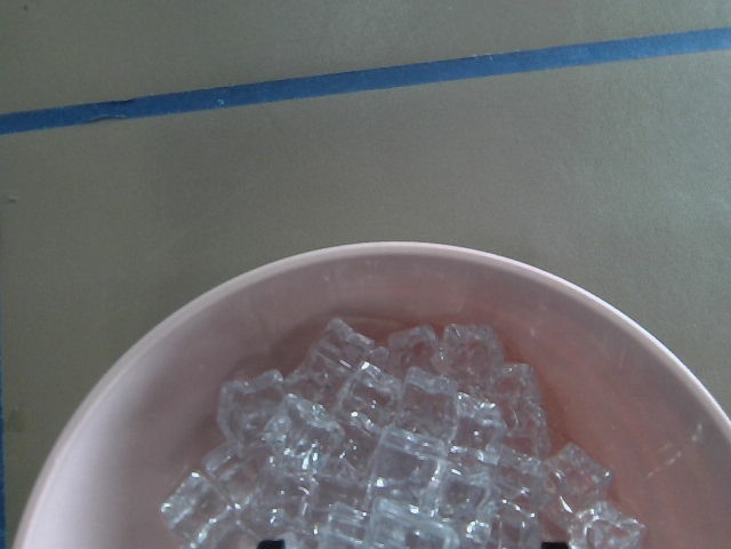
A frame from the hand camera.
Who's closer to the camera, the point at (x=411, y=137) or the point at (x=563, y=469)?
The point at (x=563, y=469) is the nearer one.

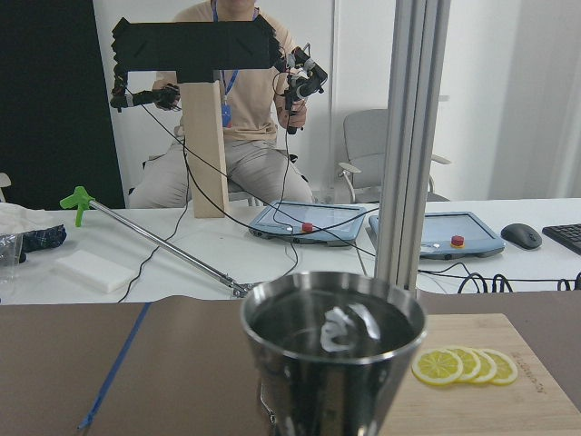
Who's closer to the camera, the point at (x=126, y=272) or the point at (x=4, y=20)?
The point at (x=126, y=272) is the nearer one.

